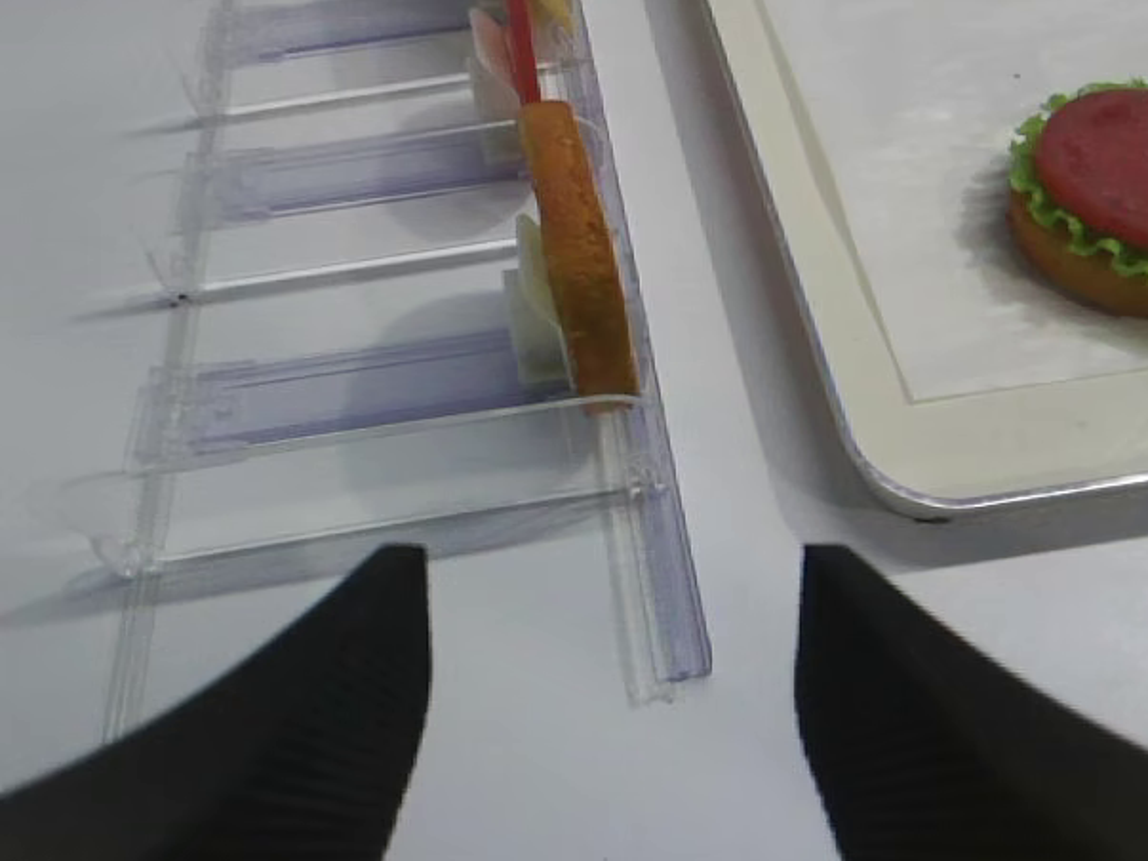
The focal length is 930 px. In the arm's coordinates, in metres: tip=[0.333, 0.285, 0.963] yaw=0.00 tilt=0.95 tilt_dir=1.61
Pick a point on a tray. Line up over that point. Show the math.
Tray: pixel (893, 458)
Where the gripper would land: (642, 817)
Gap right in the picture ~ 0.085 m
Gap up in the picture ~ 0.105 m
Picture right, in the arm's axes = (cos(yaw), sin(yaw)) = (cos(0.00), sin(0.00)) = (1.000, 0.000)
Picture up, in the arm's axes = (-sin(yaw), cos(yaw)) = (0.000, 1.000)
Move = gap right * picture right + gap up * picture up = 0.085 * (1.000, 0.000) + 0.105 * (0.000, 1.000) = (0.085, 0.105) m
Goal = tip + move = (0.333, 0.285) + (0.085, 0.105) = (0.418, 0.390) m
Distance to move = sqrt(0.085**2 + 0.105**2) = 0.135 m
Lined up before the move (within 0.02 m)? 0.135 >= 0.02, so no
